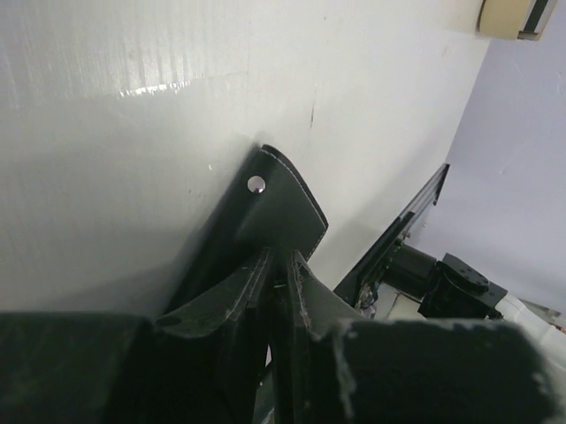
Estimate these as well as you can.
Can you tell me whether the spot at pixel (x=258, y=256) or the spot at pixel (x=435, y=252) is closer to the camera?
the spot at pixel (x=258, y=256)

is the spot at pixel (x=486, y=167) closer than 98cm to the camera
yes

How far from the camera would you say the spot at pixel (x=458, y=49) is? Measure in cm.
36.8cm

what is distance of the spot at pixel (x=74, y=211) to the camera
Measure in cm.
9.0cm

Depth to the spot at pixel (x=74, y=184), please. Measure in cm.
8.7cm

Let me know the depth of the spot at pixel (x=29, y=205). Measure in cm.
8.0cm

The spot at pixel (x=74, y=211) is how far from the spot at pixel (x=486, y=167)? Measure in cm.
70.4cm

